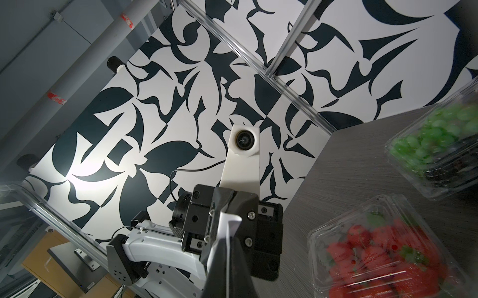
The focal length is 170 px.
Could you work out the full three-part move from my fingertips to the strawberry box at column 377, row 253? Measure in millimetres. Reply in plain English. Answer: The strawberry box at column 377, row 253 is 242 millimeters right, 177 millimeters down and 114 millimeters forward.
